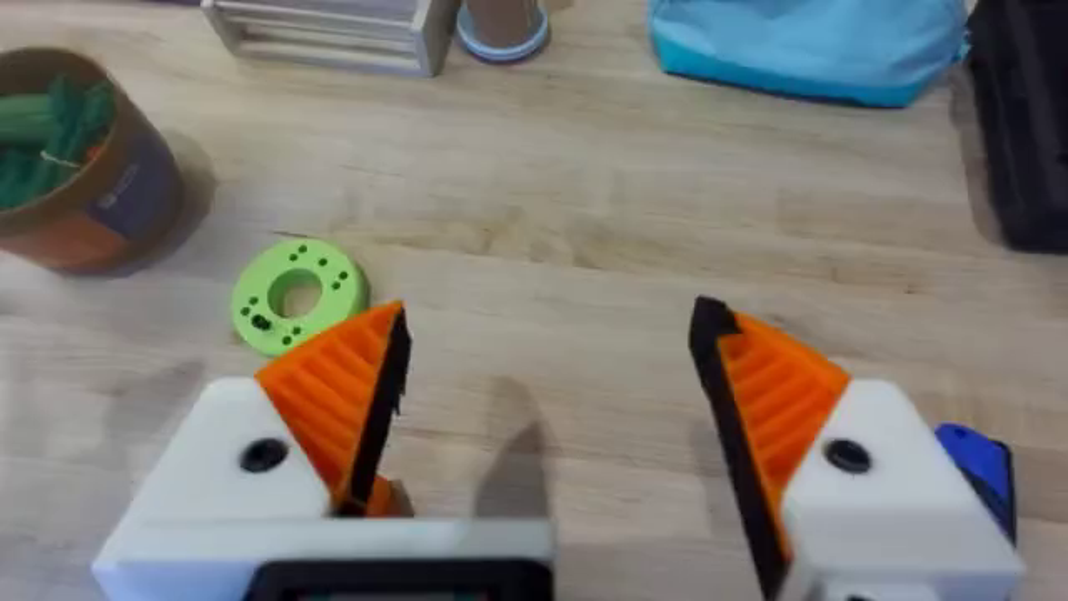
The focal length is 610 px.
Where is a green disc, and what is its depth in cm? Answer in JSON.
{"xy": [294, 264], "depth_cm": 42.9}
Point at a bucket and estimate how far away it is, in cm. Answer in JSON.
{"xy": [84, 231], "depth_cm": 39.7}
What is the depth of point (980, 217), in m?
0.461
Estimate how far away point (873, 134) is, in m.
0.493
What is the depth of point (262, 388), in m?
0.183
